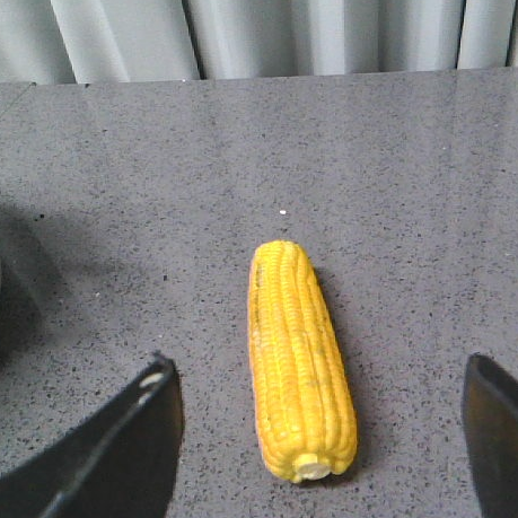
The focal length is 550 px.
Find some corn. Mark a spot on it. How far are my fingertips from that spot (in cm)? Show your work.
Where the fingertips would meet: at (324, 394), depth ≈ 11.7 cm
Corn: at (303, 402), depth ≈ 26.8 cm
Forward = object depth - fingertip depth = 26.8 - 11.7 = 15.1 cm
Right of the fingertips ≈ -1.0 cm
Down from the fingertips ≈ 4.5 cm
Total distance = √(forward² + right² + down²) = √(15.1² + (-1.0)² + 4.5²) = 15.8 cm
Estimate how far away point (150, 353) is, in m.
0.36
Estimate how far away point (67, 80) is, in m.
0.69
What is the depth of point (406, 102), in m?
0.58
